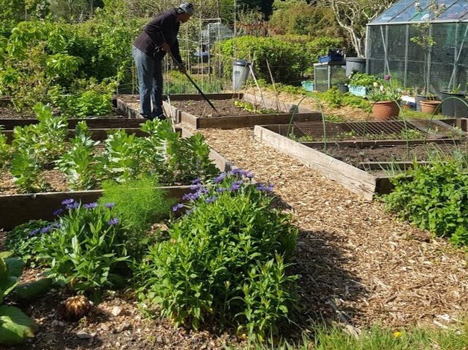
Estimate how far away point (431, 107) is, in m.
10.836
